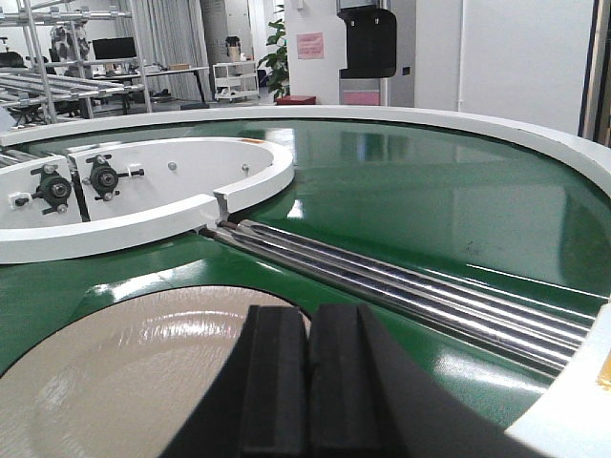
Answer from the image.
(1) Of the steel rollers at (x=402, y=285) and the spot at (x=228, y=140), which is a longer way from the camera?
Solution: spot at (x=228, y=140)
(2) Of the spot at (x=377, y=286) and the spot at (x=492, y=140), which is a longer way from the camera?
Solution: spot at (x=492, y=140)
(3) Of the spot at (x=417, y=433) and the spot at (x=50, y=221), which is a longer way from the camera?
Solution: spot at (x=50, y=221)
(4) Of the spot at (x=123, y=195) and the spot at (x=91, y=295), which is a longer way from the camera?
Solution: spot at (x=123, y=195)
